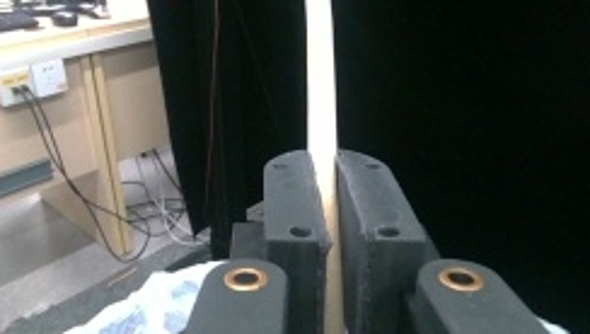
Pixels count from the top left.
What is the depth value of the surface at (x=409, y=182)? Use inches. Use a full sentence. The camera sees the surface at (x=409, y=182) at a depth of 47.1 inches.
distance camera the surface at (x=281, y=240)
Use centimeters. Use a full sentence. Relative to the camera, the surface at (x=281, y=240) sits at a depth of 8.0 centimeters.
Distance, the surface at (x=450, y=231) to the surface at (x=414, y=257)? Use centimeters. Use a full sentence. The segment joining the surface at (x=450, y=231) and the surface at (x=414, y=257) has a length of 112.9 centimeters.
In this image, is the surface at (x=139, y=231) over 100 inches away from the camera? no
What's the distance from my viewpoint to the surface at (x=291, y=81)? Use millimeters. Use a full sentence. Looking through the camera, the surface at (x=291, y=81) is about 1334 millimeters away.
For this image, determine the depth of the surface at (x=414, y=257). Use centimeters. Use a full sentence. The camera sees the surface at (x=414, y=257) at a depth of 8.1 centimeters.
